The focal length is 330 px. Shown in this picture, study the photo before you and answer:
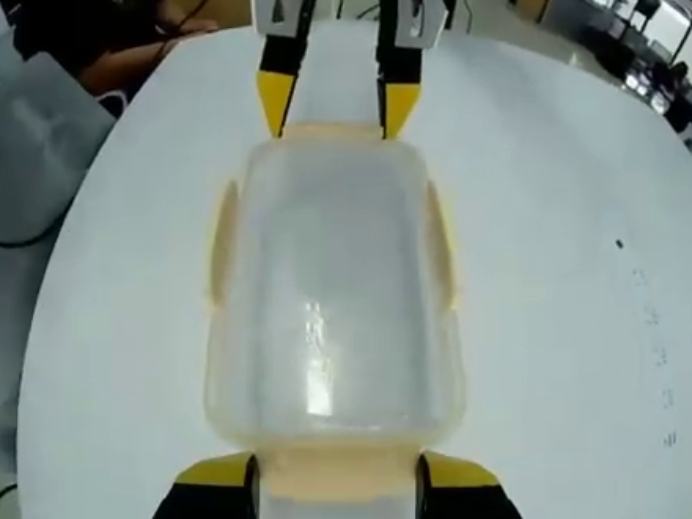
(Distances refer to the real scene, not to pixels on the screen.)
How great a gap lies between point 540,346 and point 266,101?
24.8 centimetres

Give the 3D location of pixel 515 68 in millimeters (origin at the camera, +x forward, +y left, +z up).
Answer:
(452, -288, 341)

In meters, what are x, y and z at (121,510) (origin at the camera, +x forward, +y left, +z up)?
(0.137, 0.153, -0.163)

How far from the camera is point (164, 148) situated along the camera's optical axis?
1.001ft

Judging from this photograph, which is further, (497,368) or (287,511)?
(497,368)

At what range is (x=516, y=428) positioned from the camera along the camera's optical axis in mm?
181

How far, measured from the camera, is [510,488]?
0.525ft

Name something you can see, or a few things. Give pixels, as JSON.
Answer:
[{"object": "container", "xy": [332, 290]}]

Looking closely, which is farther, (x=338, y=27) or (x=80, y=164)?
(x=338, y=27)

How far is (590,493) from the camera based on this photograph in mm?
152

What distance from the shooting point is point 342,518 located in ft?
0.50

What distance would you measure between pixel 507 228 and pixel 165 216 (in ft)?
0.96

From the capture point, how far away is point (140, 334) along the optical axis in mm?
203

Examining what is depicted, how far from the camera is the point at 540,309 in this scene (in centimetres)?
22.6

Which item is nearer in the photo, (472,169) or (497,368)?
(497,368)

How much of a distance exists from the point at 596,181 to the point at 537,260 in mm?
191

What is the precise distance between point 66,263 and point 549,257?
0.44 metres

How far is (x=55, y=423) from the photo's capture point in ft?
0.53
